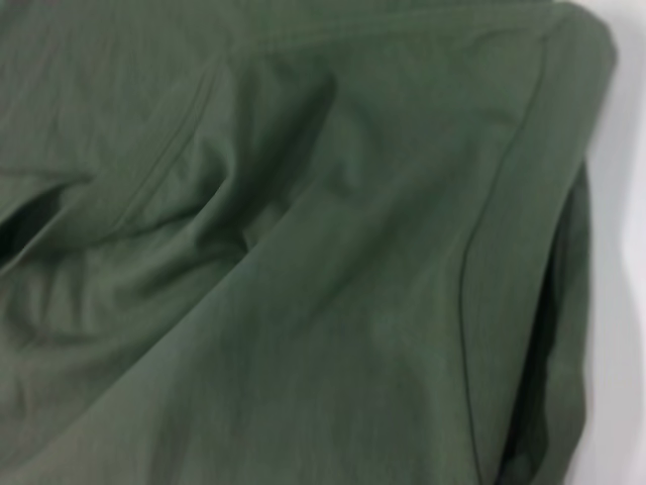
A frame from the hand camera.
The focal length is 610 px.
> From where this photo was taken, how far away is the spot at (603, 337)? Measure in cm. Number only.
21.0
> What's the distance from my viewpoint to the spot at (604, 374)? Measure in cm. Number only.
20.6
> the spot at (12, 32) further than 20 cm from cam
Yes.
> depth of the spot at (615, 257)
Measure in cm. Number only.
21.7
